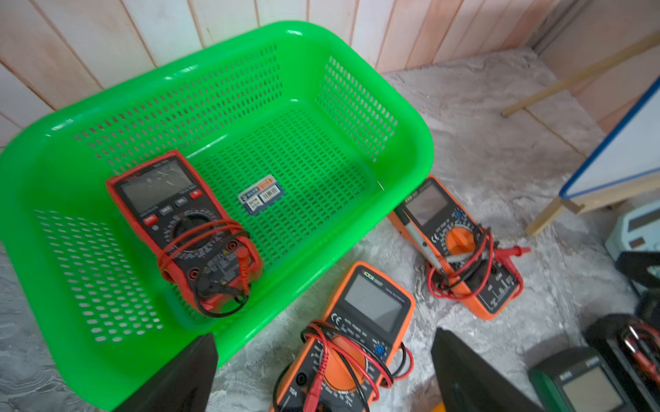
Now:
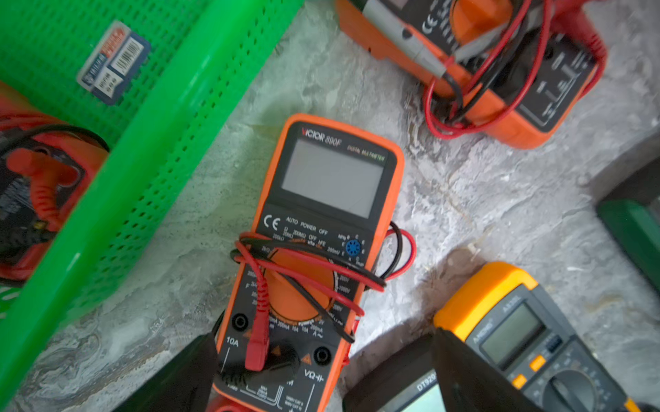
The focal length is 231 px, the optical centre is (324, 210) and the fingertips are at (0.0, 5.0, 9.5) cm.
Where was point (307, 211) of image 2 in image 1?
[356, 318]
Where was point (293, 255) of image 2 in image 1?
[347, 342]
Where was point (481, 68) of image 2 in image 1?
[460, 269]
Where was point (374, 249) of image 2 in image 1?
[391, 355]
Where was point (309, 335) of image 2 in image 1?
[343, 402]
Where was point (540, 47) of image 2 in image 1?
[487, 270]
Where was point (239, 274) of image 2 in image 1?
[308, 345]
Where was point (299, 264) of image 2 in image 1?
[349, 349]
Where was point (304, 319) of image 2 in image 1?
[342, 389]
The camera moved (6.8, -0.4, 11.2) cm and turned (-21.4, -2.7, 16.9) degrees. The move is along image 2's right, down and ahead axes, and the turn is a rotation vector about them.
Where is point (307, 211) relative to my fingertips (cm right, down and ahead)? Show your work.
Same point in image 1: (356, 318)
Lens distortion: small
Without the rotation = (356, 318) rotated by (21.4, 2.7, -16.9) degrees = (380, 212)
Disparity in x = 380 − 307 = 73 px
Pixels from centre = 380 − 324 = 56 px
Depth = (focal length × move right − pixels from centre × move ahead) ÷ disparity = (231 × 6.8 − 56 × 11.2) ÷ 73 = (1570.8 − 627.2) ÷ 73 = 943.6 ÷ 73 = 12.9 cm
Right of the camera = (x − centre x) × depth ÷ focal length = (307 − 324) × 12.9 ÷ 231 = -0.9 cm
Down from the camera = (y − centre y) × depth ÷ focal length = (211 − 210) × 12.9 ÷ 231 = 0.1 cm
From the fingertips = (right, down, depth) − fingertips = (-0.9, 0.1, 12.9) − (0.0, 5.0, 9.5) = (-0.9, -4.9, 3.4) cm
Between the fingers? no
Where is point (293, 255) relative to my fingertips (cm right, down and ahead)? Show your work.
Same point in image 1: (347, 342)
Lens distortion: small
Without the rotation = (347, 342) rotated by (21.4, 2.7, -16.9) degrees = (376, 234)
Disparity in x = 376 − 293 = 83 px
Pixels from centre = 376 − 324 = 52 px
Depth = (focal length × move right − pixels from centre × move ahead) ÷ disparity = (231 × 6.8 − 52 × 11.2) ÷ 83 = (1570.8 − 582.4) ÷ 83 = 988.4 ÷ 83 = 11.9 cm
Right of the camera = (x − centre x) × depth ÷ focal length = (293 − 324) × 11.9 ÷ 231 = -1.6 cm
Down from the camera = (y − centre y) × depth ÷ focal length = (255 − 210) × 11.9 ÷ 231 = 2.3 cm
From the fingertips = (right, down, depth) − fingertips = (-1.6, 2.3, 11.9) − (0.0, 5.0, 9.5) = (-1.6, -2.7, 2.4) cm
Between the fingers? no
